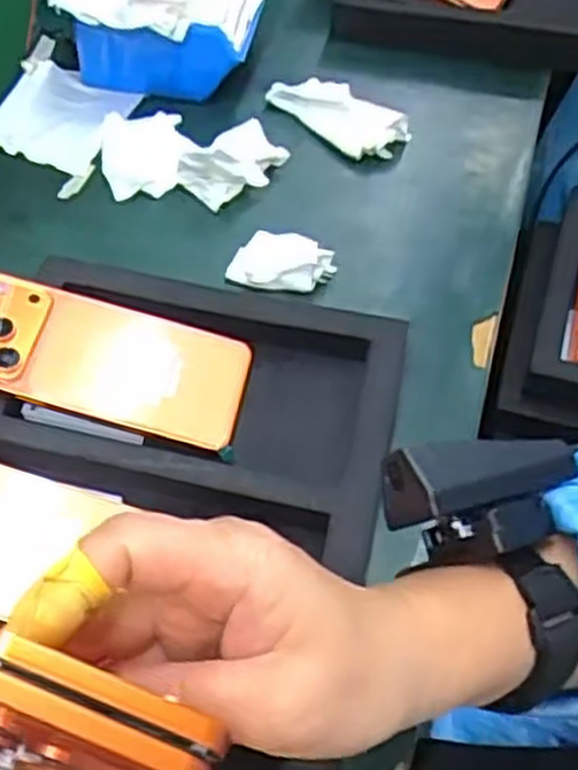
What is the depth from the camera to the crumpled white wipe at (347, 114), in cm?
62.9
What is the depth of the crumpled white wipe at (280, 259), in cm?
55.0
